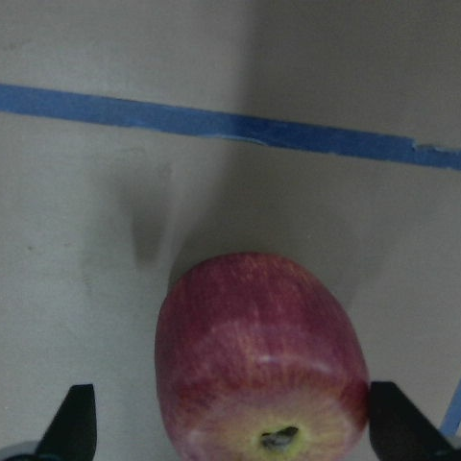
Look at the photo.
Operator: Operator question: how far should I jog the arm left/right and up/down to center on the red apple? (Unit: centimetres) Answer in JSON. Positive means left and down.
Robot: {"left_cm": -0.8, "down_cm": -2.0}
